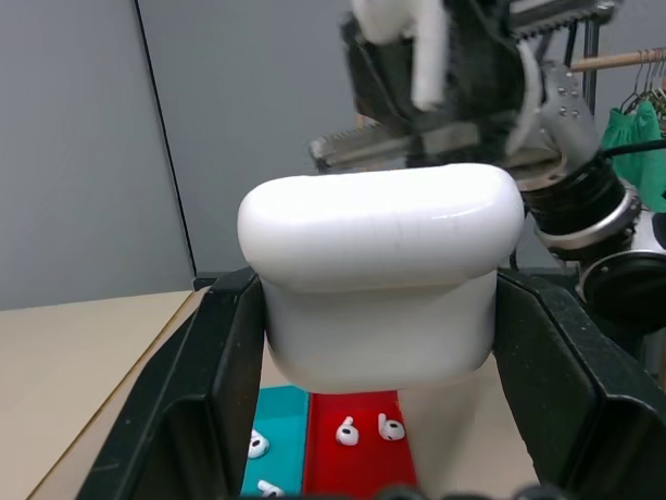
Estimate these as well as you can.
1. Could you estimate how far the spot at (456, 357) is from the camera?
I'd estimate 8.9 cm.
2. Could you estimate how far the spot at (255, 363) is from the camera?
I'd estimate 8.7 cm.
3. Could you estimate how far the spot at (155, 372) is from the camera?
I'd estimate 6.4 cm.
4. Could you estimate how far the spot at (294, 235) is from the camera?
I'd estimate 7.4 cm.
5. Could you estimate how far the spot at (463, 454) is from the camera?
I'd estimate 29.7 cm.
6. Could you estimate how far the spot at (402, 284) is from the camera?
I'd estimate 8.0 cm.
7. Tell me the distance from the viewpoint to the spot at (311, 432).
The camera is 31.1 cm from the spot at (311, 432).
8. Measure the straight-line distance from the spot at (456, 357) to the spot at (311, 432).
I'd say 25.2 cm.
